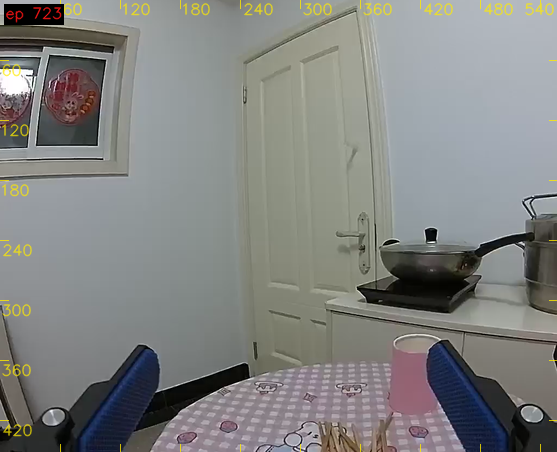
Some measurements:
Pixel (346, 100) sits 1.41 m from the camera.
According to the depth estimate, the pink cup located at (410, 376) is 0.42 m from the camera.
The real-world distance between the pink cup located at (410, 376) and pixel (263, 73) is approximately 1.81 m.
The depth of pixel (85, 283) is 1.40 m.
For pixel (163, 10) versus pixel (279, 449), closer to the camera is pixel (279, 449).
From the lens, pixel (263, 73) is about 1.82 m away.
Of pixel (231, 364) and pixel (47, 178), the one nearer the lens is pixel (47, 178).
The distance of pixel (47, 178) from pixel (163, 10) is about 1.20 m.
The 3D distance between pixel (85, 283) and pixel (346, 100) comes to 1.48 m.
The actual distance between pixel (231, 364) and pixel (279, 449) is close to 1.70 m.
